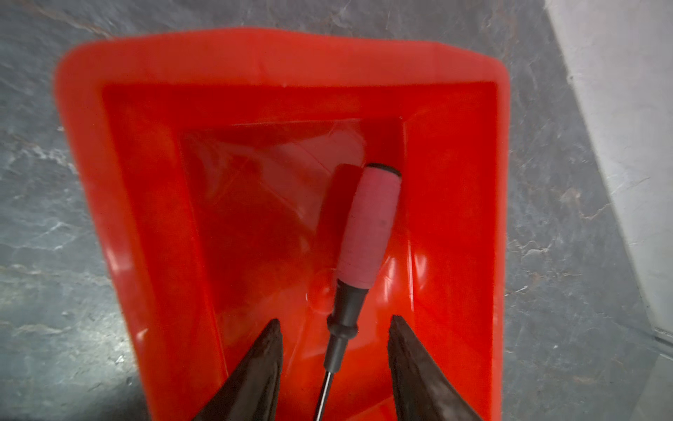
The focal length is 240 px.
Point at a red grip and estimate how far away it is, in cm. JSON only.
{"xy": [384, 190], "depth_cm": 11.0}
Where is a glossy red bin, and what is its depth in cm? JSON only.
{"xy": [225, 129], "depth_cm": 10.6}
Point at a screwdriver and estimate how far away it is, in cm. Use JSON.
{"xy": [368, 230], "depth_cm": 11.2}
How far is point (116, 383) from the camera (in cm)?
10.6
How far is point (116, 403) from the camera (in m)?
0.107
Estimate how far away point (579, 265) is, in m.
0.261
